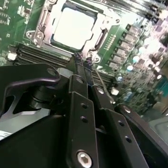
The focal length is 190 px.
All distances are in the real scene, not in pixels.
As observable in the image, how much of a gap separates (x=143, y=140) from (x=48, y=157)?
58 millimetres

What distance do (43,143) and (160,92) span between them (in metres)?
0.257

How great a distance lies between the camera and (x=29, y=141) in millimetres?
67

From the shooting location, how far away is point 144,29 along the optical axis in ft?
0.792

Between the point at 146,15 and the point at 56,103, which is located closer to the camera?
the point at 56,103

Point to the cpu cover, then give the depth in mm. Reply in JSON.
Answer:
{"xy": [45, 18], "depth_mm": 216}

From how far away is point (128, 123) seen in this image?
0.111m

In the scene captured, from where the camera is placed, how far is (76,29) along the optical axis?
224 millimetres

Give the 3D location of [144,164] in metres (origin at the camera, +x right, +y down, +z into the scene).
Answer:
(0.023, 0.031, 0.075)

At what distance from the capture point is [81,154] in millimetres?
65

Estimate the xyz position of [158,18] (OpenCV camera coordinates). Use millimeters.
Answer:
(83, -73, 218)

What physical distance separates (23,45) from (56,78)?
148mm

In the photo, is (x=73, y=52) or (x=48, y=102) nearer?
(x=48, y=102)

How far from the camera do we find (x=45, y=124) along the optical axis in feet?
0.260

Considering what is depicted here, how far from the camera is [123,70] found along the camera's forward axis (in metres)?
0.271

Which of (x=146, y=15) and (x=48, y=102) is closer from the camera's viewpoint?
(x=48, y=102)

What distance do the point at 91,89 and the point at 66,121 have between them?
0.048m

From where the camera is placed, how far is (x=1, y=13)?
8.44 inches
